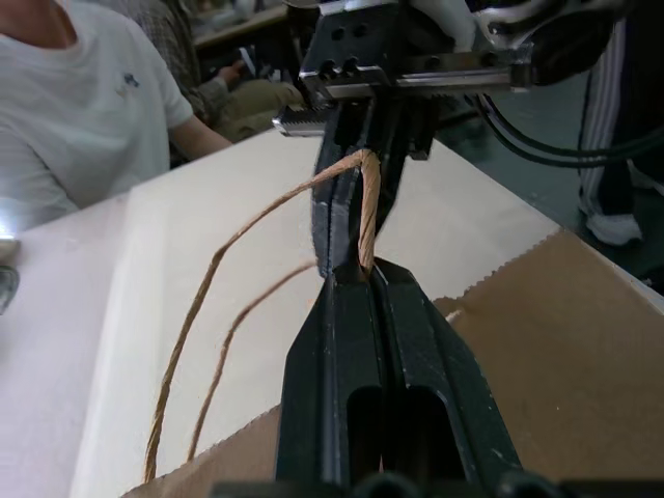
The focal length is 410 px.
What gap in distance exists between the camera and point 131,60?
77.3 cm

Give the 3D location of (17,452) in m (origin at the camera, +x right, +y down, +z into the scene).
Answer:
(-0.213, 0.140, 0.272)

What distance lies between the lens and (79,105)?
690mm

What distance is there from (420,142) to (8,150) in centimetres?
71.4

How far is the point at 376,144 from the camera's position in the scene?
14.6 cm

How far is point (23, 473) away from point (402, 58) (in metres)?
0.329

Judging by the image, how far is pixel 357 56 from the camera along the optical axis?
142 mm

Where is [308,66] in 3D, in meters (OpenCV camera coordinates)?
(-0.009, -0.068, 0.152)

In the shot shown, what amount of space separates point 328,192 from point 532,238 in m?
0.220

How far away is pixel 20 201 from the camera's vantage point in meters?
0.648

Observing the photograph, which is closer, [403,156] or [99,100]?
[403,156]

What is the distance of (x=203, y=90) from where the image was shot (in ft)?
3.473

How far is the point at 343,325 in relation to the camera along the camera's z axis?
0.226ft

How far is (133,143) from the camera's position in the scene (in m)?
0.755

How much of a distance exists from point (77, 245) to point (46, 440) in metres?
0.294

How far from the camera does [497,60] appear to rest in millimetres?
133

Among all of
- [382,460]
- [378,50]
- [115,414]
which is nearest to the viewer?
[382,460]

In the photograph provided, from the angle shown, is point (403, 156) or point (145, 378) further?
point (145, 378)

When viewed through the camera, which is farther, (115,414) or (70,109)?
(70,109)

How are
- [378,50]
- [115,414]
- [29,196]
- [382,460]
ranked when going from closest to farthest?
[382,460] → [378,50] → [115,414] → [29,196]

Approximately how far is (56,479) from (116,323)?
0.138 metres

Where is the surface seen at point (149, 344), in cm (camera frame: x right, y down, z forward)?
(-14.5, 7.8, 32.4)

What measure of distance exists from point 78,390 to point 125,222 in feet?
0.897
